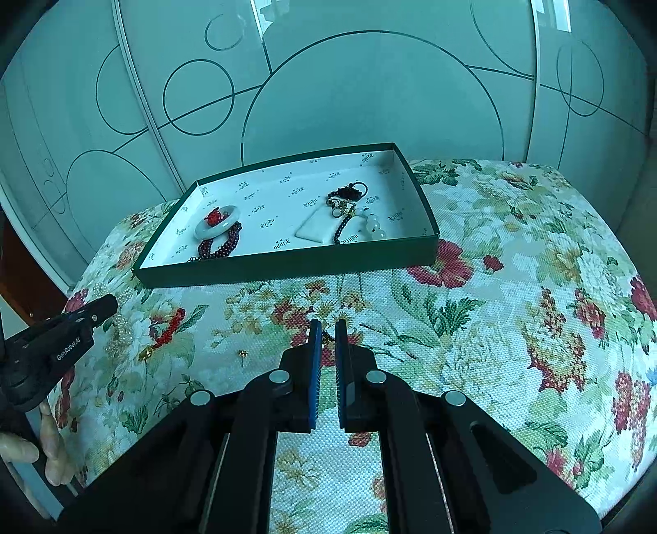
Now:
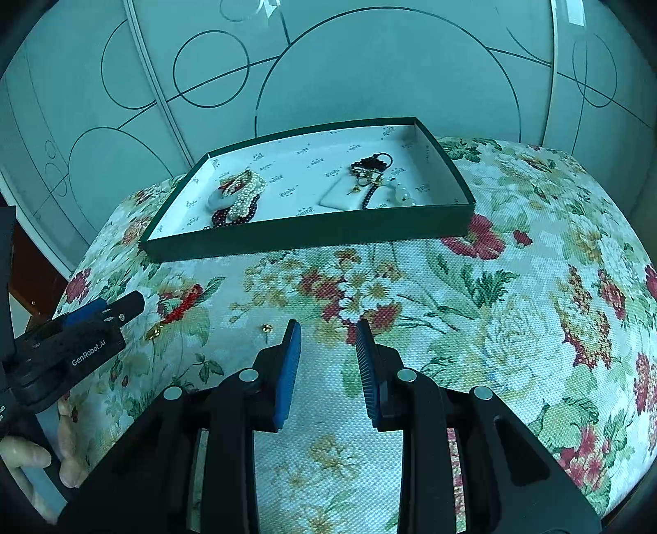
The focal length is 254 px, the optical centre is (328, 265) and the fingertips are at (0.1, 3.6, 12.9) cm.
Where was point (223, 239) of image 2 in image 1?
[208, 270]
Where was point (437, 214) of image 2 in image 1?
[403, 246]
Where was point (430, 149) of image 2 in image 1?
[405, 176]
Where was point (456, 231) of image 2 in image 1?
[423, 261]
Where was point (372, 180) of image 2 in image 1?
[346, 211]
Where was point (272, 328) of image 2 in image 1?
[247, 354]
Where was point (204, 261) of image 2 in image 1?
[190, 289]
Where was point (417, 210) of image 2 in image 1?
[383, 244]
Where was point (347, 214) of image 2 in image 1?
[317, 249]
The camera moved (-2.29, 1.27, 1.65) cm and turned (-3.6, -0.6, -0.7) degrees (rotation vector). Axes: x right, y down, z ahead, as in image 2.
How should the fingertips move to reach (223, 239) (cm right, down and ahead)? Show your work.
Match in image 1: (208, 270)
Lens distortion: too large to triangulate
Depth by eye ≈ 21.0 cm
Right of the camera ≈ -9.3 cm
Down from the camera ≈ -2.3 cm
Offset = (right, down, depth) - fingertips = (-9.3, -2.3, 21.0) - (0.1, 3.6, 12.9) = (-9.4, -5.9, 8.1) cm
Would closing now pinch that exact spot? no
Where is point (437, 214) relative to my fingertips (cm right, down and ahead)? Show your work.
Match in image 1: (403, 246)
Lens distortion: too large to triangulate
Depth by eye ≈ 17.7 cm
Right of the camera ≈ 8.2 cm
Down from the camera ≈ -3.8 cm
Offset = (right, down, depth) - fingertips = (8.2, -3.8, 17.7) - (0.1, 3.6, 12.9) = (8.1, -7.4, 4.8) cm
Would closing now pinch that exact spot? no
